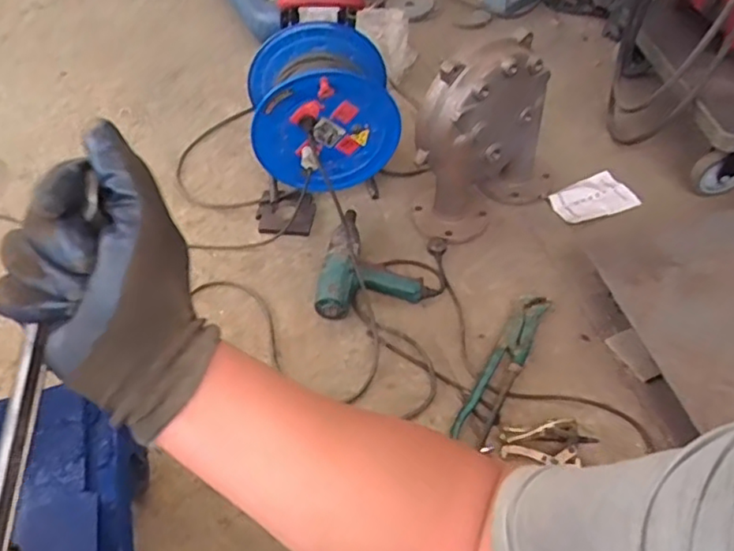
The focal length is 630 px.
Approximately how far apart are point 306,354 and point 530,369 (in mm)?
411

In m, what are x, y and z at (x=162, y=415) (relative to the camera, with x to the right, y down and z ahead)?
(-0.111, 0.076, 0.341)

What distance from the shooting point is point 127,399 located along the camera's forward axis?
0.338 m

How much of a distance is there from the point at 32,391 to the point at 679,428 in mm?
1045

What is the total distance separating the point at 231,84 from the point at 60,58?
0.489 metres

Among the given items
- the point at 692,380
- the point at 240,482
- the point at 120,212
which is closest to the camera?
the point at 120,212

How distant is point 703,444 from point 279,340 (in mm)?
937

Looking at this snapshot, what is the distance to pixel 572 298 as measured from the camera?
1253mm

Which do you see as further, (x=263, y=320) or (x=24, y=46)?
(x=24, y=46)

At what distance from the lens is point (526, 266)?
1.301 m

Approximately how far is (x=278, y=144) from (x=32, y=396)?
38.62 inches

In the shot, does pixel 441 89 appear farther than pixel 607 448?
Yes

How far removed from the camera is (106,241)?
32.4 cm

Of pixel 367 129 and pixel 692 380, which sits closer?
pixel 692 380

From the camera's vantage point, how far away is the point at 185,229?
54.83 inches

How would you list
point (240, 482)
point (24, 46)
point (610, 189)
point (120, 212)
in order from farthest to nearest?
point (24, 46) > point (610, 189) > point (240, 482) > point (120, 212)

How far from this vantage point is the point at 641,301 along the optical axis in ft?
3.610

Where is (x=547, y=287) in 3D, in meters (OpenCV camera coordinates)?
(0.364, 0.025, 1.266)

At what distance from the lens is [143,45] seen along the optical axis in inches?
73.64

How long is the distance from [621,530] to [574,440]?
76.4cm

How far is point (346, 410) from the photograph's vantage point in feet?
1.282

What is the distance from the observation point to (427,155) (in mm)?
1260

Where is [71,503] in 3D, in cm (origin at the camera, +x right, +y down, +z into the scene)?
(-36.7, 28.3, 77.9)
